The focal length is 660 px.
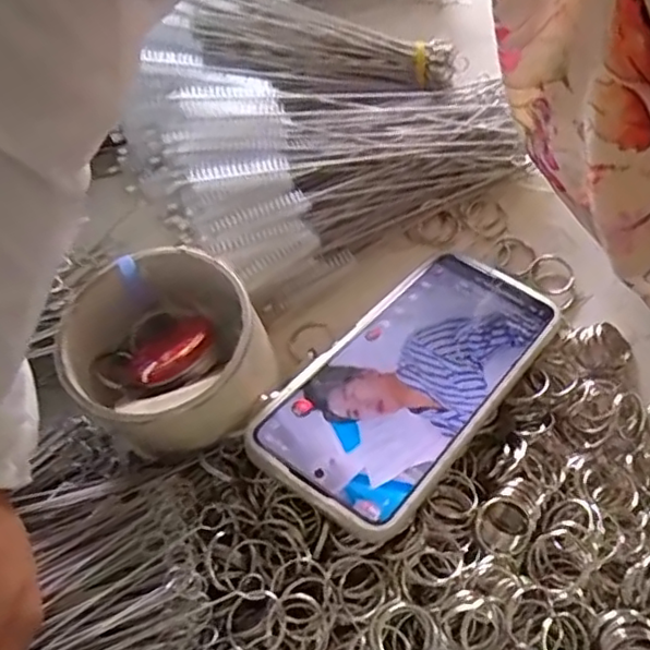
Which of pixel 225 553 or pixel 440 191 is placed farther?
pixel 440 191

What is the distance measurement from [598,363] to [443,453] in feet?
0.367

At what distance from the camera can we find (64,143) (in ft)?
0.849

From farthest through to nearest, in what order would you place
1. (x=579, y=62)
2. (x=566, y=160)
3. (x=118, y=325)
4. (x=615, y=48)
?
(x=118, y=325) → (x=566, y=160) → (x=579, y=62) → (x=615, y=48)

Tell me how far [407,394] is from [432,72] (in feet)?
0.698

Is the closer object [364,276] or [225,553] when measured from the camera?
[225,553]

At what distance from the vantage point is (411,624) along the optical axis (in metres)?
0.256

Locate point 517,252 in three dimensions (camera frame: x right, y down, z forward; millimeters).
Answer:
(111, -41, 372)

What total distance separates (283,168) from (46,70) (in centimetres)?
13.2

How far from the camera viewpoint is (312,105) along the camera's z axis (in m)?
0.377

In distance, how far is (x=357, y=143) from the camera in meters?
0.372

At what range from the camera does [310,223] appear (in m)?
0.354

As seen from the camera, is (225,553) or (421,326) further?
(421,326)

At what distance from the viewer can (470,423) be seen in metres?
0.287

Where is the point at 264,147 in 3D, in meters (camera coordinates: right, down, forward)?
(-0.030, -0.091, 0.357)

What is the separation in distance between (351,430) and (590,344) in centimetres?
14.2

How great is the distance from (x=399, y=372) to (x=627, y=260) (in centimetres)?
11.2

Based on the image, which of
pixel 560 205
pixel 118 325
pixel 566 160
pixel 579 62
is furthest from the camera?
pixel 560 205

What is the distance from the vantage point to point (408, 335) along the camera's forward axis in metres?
0.324

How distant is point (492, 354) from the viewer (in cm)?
31.5

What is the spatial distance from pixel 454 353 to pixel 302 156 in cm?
13.4

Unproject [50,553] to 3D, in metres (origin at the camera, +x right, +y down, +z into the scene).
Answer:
(-0.103, 0.088, 0.257)

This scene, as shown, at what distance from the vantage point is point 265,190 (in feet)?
1.165
